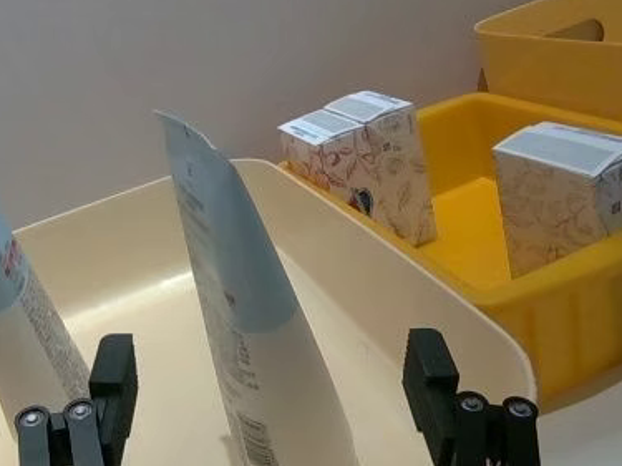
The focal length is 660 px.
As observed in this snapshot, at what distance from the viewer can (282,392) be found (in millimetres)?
226

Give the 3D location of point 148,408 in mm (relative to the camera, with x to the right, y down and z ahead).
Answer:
(-93, 101, 367)

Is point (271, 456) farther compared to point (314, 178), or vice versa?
point (314, 178)

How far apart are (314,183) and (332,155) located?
28 millimetres

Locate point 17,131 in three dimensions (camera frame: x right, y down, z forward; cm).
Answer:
(-20.0, -6.9, 42.6)

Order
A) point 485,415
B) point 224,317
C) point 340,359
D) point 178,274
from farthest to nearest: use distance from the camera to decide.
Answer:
point 178,274 → point 340,359 → point 224,317 → point 485,415

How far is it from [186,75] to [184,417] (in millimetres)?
238

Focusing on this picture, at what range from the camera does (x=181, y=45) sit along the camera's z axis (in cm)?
45.0

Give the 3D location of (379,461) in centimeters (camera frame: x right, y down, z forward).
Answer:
(3.0, 10.4, 30.0)

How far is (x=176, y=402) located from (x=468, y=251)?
0.214m

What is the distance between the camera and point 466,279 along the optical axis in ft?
1.367

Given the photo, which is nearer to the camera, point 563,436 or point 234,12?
point 563,436

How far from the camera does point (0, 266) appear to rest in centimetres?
26.5

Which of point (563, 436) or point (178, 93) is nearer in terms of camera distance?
point (563, 436)

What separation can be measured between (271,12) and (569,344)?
30.2cm

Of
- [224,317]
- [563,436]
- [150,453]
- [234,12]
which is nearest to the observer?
[224,317]

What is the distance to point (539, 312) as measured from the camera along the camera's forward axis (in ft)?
0.921

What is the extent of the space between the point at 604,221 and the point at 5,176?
36.6 centimetres

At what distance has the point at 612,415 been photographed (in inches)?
11.82

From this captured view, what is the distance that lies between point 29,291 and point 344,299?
0.582 feet

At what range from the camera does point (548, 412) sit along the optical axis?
309 mm

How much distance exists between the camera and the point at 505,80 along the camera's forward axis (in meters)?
0.494

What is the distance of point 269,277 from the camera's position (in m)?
0.206
